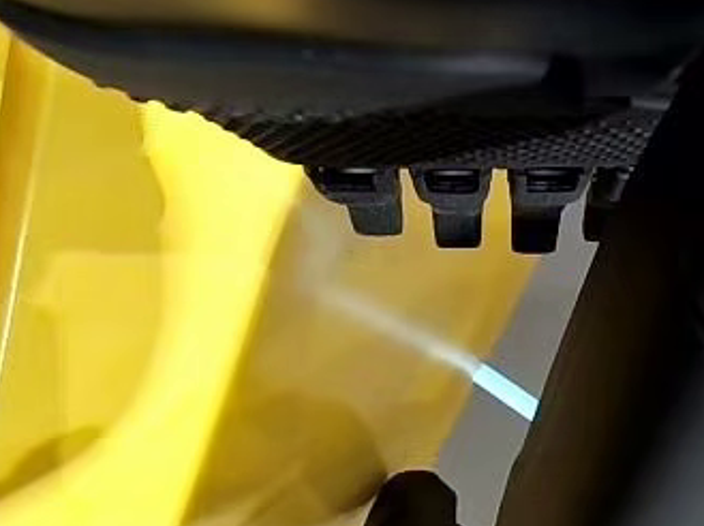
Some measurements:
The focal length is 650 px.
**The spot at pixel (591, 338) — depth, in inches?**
2.6

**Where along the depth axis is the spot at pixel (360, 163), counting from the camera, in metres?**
0.102

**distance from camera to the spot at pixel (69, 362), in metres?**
0.225

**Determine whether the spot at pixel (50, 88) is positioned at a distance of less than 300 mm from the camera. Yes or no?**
Yes

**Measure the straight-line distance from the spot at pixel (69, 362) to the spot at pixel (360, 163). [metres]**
0.157

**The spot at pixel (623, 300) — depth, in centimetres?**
6.2

